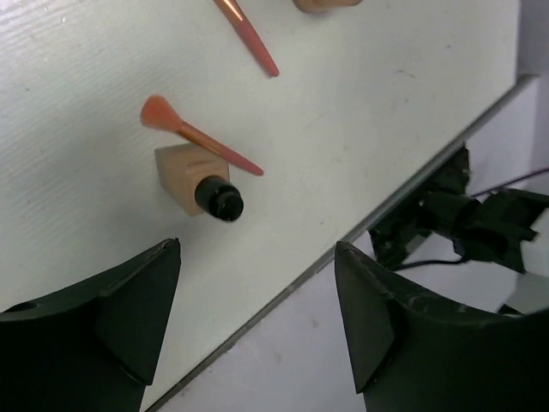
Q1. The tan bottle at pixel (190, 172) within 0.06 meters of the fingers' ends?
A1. No

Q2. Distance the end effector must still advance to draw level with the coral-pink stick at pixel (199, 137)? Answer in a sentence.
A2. In the pointing direction, the distance still to close between the jaws and the coral-pink stick at pixel (199, 137) is 12.8 centimeters.

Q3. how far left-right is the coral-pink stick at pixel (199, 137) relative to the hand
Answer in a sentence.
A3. The lateral move that lines the hand up with the coral-pink stick at pixel (199, 137) is 4.9 centimeters left.

